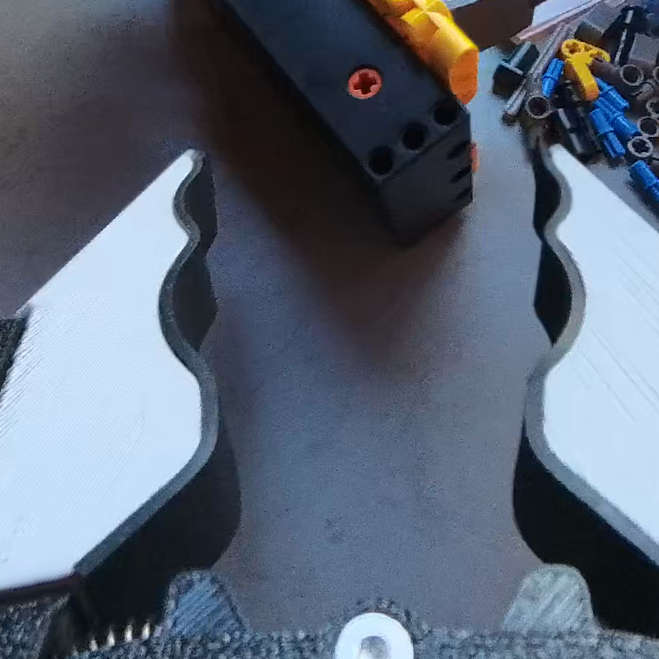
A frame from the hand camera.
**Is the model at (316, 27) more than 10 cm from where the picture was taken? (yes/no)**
yes

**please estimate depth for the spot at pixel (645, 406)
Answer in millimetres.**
77 mm

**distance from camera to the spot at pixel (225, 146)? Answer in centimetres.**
19.5 cm

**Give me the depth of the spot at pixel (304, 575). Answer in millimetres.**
162 mm

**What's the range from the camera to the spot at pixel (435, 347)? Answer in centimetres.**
17.5 cm

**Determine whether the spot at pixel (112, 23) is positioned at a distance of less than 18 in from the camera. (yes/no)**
yes

